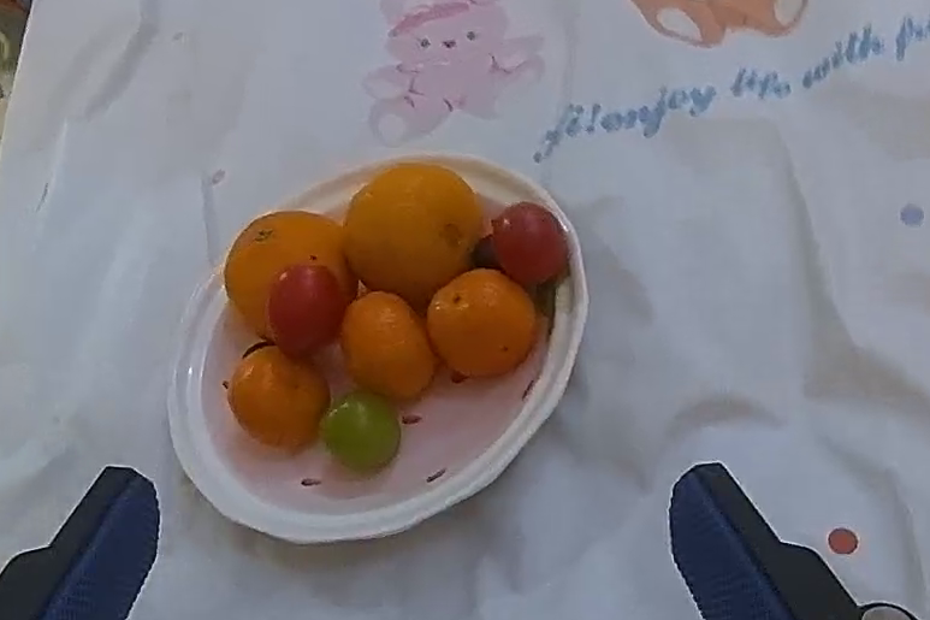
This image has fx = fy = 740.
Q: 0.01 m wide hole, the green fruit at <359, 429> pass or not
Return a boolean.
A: false
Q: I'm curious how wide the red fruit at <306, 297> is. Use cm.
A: 3 cm
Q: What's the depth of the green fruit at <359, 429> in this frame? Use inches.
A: 11 in
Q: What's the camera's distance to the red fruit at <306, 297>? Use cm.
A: 30 cm
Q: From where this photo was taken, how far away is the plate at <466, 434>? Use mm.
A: 288 mm
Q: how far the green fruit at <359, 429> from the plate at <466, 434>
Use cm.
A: 4 cm
